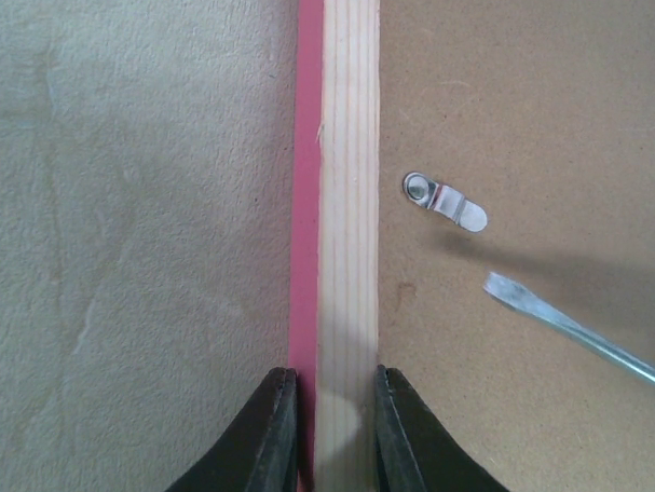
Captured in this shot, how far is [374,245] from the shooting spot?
3.51 inches

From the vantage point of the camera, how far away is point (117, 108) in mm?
91

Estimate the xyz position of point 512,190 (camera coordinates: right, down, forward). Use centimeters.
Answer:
(5.2, -1.6, 11.7)

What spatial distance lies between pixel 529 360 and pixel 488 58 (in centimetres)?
8.5

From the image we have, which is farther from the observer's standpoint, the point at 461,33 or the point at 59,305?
the point at 461,33

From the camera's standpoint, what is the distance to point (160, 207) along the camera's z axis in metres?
0.093

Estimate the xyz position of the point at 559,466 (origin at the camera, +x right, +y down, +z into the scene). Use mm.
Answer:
(65, 62, 116)

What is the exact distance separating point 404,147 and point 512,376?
67 millimetres

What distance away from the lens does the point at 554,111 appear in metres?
0.125

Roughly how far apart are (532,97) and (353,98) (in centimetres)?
6.4

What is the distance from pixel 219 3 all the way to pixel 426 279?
8.4 cm

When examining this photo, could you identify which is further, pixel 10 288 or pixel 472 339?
pixel 472 339

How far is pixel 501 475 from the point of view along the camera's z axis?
0.356 feet

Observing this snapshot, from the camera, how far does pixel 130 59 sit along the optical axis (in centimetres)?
9.3

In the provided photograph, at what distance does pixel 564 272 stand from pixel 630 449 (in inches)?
2.34

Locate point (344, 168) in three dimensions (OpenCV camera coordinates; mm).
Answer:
(4, -16, 88)

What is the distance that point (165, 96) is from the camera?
0.095 metres

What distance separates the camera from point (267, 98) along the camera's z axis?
10.4 cm

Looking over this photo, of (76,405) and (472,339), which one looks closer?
(76,405)

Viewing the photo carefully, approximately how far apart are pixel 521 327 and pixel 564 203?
4.0 centimetres

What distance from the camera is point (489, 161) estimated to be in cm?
11.5
